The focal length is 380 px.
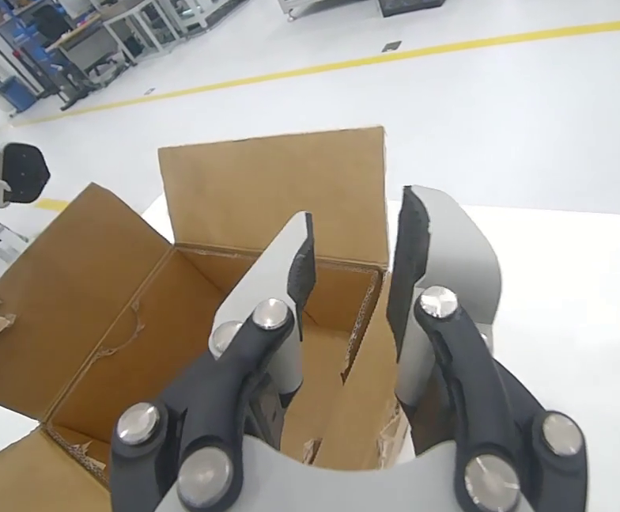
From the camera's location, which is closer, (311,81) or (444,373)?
(444,373)

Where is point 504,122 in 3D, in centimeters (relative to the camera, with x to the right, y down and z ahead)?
(80.3, -55.8, 144.3)

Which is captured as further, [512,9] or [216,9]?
[216,9]

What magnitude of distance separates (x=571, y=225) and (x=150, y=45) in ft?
17.621

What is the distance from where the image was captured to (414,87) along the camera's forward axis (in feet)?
6.172

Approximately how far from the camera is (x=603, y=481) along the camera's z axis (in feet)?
0.957

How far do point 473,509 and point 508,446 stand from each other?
0.52 inches

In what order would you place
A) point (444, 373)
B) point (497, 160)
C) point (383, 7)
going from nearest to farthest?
point (444, 373) < point (497, 160) < point (383, 7)

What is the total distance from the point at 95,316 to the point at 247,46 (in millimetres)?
3585

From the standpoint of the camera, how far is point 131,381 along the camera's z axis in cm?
47.1

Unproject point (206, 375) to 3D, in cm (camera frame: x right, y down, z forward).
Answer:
(-2.1, 2.4, 8.1)

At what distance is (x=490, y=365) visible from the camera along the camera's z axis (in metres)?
0.074

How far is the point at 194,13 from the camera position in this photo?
428.2cm

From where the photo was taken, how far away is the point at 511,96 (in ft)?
4.966

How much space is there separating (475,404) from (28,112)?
21.096 feet

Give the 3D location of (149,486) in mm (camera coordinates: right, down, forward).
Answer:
(-26, 37, 67)

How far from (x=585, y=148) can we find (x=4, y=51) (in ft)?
19.624

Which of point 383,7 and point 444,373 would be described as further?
point 383,7

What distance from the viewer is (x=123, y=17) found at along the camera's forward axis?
13.594ft

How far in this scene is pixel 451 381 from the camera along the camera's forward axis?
73 millimetres

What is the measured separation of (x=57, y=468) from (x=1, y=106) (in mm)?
6391

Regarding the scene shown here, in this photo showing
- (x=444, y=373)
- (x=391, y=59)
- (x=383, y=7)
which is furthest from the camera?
(x=383, y=7)

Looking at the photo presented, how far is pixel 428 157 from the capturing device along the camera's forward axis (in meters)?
1.517
